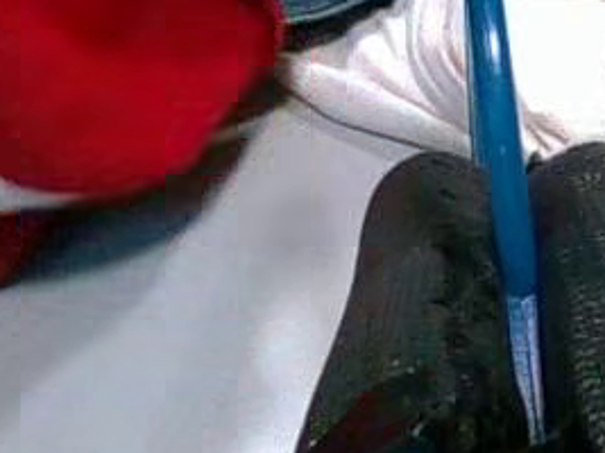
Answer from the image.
the point at 250,139 distance from lens = 28.8 centimetres
the point at 220,37 to the point at 304,281 straight line = 7.6 centimetres
line length the point at 603,451 to the point at 350,35 = 25.7 centimetres
depth diff the point at 350,35 - the point at 220,37 = 4.2 centimetres
larger camera distance the point at 603,451 or the point at 304,281 = The point at 304,281
the point at 209,232 depth estimate = 25.9 centimetres
3D distance between the point at 62,184 and the point at 209,232 = 4.2 centimetres
the point at 62,184 observed depth = 23.5 centimetres
